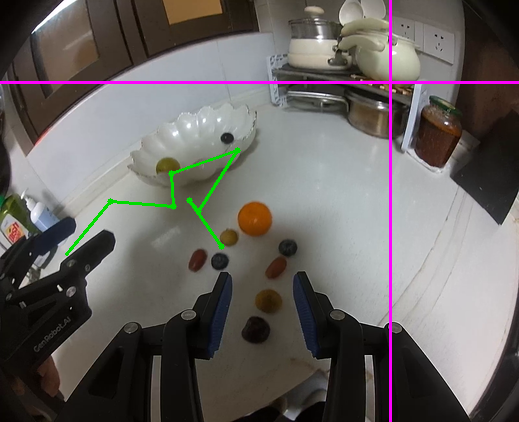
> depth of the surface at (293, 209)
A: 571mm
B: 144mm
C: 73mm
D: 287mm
D
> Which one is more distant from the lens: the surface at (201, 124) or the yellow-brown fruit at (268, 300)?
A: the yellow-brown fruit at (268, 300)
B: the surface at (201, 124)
B
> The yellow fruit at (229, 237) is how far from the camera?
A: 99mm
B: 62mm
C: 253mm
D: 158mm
C
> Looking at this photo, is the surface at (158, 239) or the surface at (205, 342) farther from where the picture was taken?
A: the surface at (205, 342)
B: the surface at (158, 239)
B
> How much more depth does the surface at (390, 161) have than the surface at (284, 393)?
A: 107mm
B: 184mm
B
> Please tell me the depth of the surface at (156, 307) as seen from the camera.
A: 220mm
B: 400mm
A
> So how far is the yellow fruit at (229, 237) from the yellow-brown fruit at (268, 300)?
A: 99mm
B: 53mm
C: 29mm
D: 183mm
A
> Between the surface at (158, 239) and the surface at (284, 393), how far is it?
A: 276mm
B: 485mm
A
